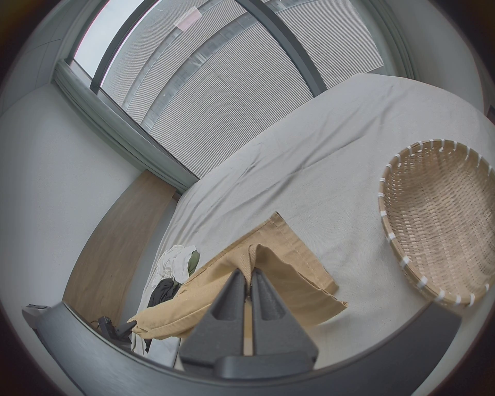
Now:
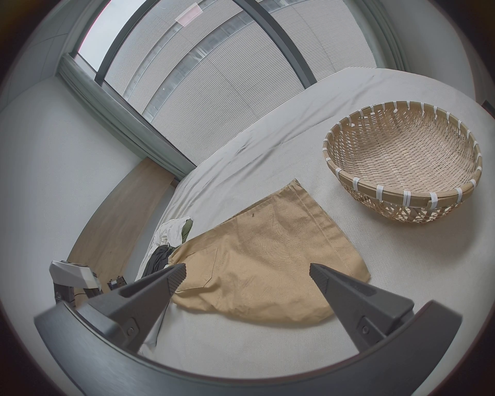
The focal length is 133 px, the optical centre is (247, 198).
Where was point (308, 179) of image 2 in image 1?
[346, 229]
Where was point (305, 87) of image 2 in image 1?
[314, 95]
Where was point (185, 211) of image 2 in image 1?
[189, 236]
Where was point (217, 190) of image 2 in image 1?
[226, 220]
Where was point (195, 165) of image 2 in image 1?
[197, 178]
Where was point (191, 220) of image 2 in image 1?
[197, 253]
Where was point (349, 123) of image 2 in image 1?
[397, 163]
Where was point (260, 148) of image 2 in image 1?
[275, 171]
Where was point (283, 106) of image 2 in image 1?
[293, 116]
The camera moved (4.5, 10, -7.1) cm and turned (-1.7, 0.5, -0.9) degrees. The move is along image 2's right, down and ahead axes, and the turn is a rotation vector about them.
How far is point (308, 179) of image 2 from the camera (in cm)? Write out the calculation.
Match in image 1: (346, 229)
Lens distortion: too large to triangulate
Depth ≈ 29.0 cm
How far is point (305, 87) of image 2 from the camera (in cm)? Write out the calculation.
Match in image 1: (314, 95)
Lens distortion: too large to triangulate
Depth ≈ 87.9 cm
